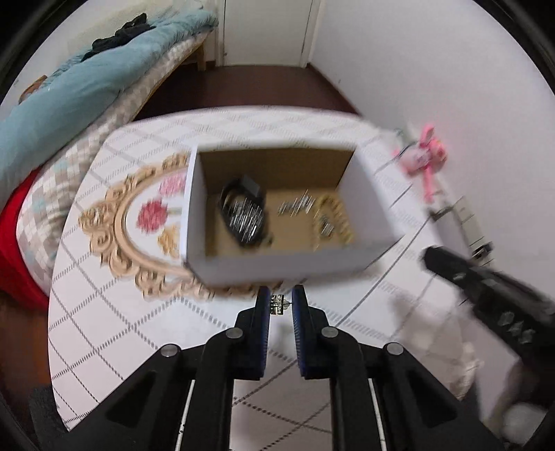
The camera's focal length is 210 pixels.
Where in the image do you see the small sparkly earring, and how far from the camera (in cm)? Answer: x=278, y=307, 12.5 cm
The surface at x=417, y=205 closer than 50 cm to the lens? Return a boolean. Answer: True
